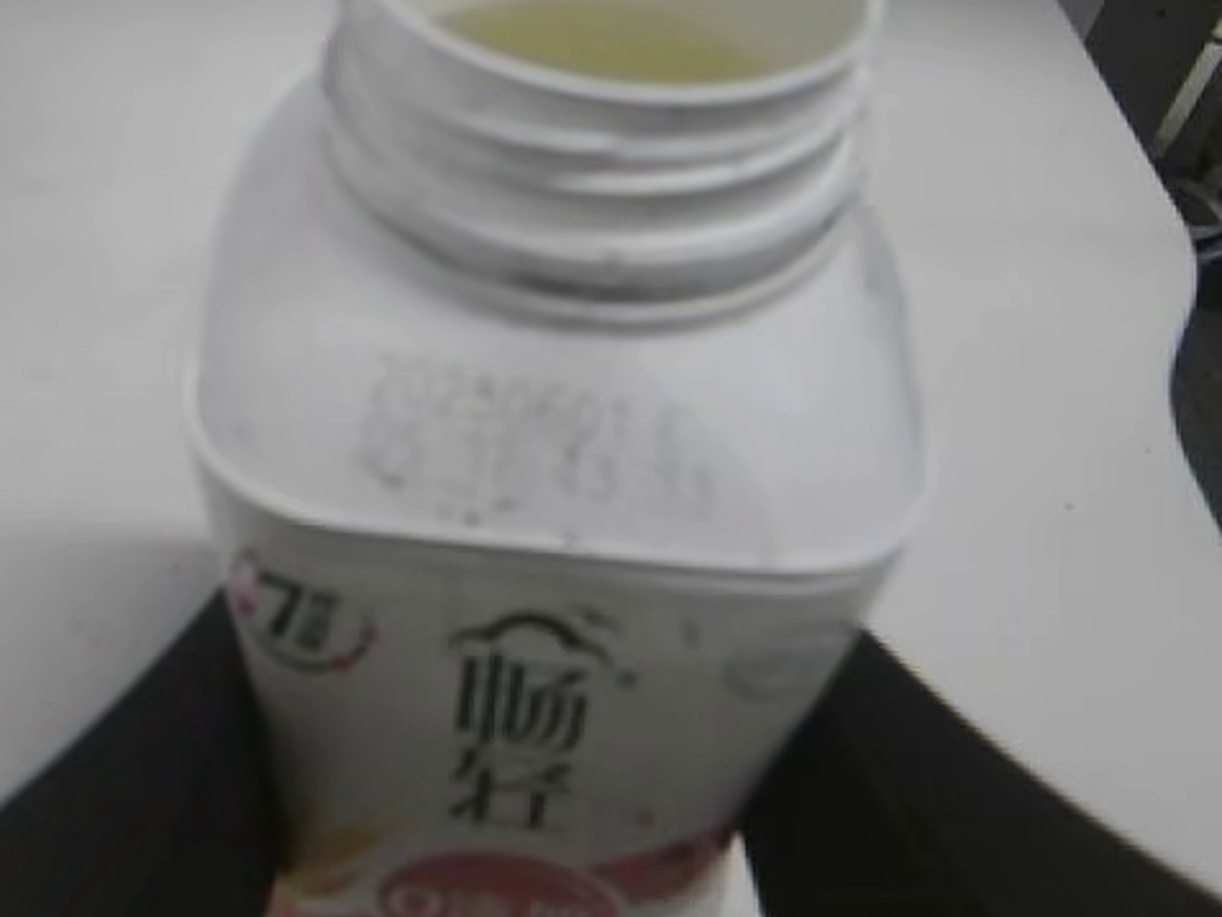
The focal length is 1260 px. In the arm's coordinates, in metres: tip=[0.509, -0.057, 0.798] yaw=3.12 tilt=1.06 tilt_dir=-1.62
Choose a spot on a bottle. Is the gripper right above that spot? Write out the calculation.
Bottle: pixel (567, 480)
Going straight down, the gripper lands at: (492, 817)
Gap right in the image ≈ -0.001 m
Gap up in the image ≈ -0.008 m, after correcting for the viewing angle (in raw pixels, the point is above the landing spot)
Image right, in the arm's axes = (cos(yaw), sin(yaw)) = (cos(3.12), sin(3.12)) = (-1.000, 0.022)
Image up, in the arm's axes = (-sin(yaw), cos(yaw)) = (-0.022, -1.000)
Move = gap right × image right + gap up × image up = -0.001 × (-1.000, 0.022) + (-0.008) × (-0.022, -1.000) = (0.001, 0.008) m
Target = tip + move = (0.509, -0.057) + (0.001, 0.008) = (0.510, -0.049) m
Length of the move = √(0.001² + 0.008²) = 0.008 m
Lined up (within 0.02 m)? 0.008 < 0.02, so yes
